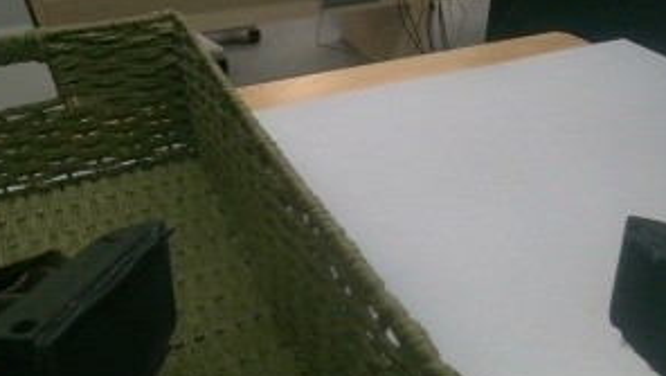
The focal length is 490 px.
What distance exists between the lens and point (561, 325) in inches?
11.18

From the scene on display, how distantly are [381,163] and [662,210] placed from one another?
0.224 meters

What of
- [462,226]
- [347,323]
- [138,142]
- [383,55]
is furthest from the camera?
[383,55]

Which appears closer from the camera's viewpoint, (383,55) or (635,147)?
(635,147)

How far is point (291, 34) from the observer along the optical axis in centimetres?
231.2

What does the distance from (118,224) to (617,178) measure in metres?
0.399

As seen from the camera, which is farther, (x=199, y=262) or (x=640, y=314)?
(x=199, y=262)

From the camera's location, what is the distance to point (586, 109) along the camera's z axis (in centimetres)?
51.0

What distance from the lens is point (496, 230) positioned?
0.352 meters

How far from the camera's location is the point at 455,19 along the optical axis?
2081 mm

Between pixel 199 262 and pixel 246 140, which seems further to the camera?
pixel 199 262

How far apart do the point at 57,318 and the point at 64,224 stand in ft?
1.042

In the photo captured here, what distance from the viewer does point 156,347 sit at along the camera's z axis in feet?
0.274

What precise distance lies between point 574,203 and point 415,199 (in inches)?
4.96

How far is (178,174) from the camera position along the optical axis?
390 millimetres

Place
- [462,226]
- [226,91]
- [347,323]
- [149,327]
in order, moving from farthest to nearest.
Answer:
1. [462,226]
2. [226,91]
3. [347,323]
4. [149,327]

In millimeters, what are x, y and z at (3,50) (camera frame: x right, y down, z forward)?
(-211, -88, 316)

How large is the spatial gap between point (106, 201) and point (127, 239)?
12.21 inches

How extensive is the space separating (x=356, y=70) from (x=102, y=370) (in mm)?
575

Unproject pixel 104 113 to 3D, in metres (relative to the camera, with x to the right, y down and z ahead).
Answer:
(-0.170, -0.055, 0.366)

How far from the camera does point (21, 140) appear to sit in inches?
13.73

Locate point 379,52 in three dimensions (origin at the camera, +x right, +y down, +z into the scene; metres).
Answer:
(0.190, -0.552, 2.020)

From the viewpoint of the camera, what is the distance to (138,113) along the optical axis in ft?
1.238
